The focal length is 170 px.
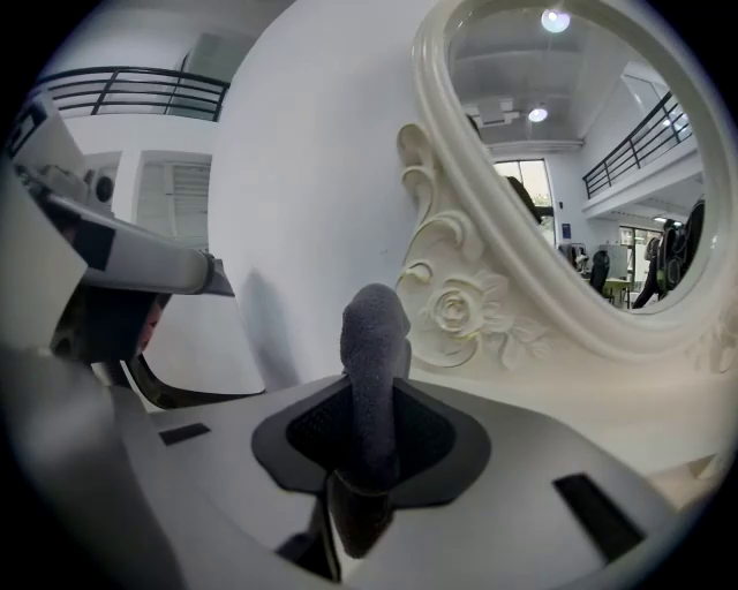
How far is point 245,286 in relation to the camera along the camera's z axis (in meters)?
0.69

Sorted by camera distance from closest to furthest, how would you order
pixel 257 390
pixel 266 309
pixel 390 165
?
1. pixel 390 165
2. pixel 257 390
3. pixel 266 309

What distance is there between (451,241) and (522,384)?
19.0cm

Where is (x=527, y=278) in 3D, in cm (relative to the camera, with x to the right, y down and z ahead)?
(14.8, -1.5, 13.4)

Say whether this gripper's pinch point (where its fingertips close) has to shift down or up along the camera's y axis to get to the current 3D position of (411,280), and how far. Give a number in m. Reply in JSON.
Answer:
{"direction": "up", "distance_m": 0.069}

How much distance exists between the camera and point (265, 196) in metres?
0.46

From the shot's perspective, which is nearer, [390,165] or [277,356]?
[390,165]

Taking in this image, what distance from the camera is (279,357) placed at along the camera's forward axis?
58.9 centimetres

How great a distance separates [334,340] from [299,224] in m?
0.29

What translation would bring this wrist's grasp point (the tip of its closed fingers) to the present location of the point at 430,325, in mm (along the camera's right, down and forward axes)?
(80, -13, 104)

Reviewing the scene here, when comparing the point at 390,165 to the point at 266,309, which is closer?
the point at 390,165

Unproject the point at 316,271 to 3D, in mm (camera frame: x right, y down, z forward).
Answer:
(-124, -50, 377)

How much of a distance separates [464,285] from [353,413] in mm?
158

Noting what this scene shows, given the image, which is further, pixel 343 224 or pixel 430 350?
pixel 343 224

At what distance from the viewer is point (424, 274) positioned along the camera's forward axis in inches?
8.04

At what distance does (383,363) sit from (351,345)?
0.02m

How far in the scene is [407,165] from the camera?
22.0 centimetres

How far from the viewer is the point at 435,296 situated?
19.3 centimetres

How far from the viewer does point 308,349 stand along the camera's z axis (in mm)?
455

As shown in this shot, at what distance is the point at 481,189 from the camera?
0.14 meters

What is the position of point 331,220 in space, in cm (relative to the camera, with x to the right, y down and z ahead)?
(-8.1, -14.5, 32.6)

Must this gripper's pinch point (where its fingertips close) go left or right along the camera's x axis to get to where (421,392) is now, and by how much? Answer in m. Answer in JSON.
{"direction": "right", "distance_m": 0.033}

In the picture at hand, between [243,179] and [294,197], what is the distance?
1.612 feet

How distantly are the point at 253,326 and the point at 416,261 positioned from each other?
0.81 metres

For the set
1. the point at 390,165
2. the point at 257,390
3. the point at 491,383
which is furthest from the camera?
the point at 257,390

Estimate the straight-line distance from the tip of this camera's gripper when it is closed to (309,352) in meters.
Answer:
0.40

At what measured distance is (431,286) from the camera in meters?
0.20
